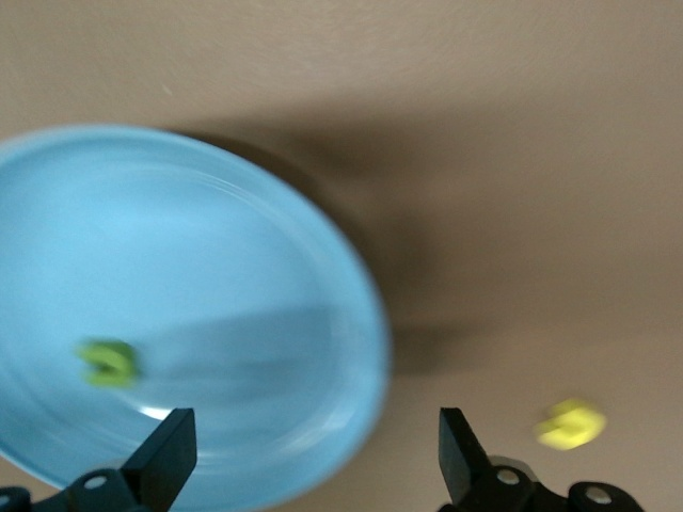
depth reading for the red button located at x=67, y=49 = Red button not found
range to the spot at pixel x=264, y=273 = 184 mm
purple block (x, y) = Not in view
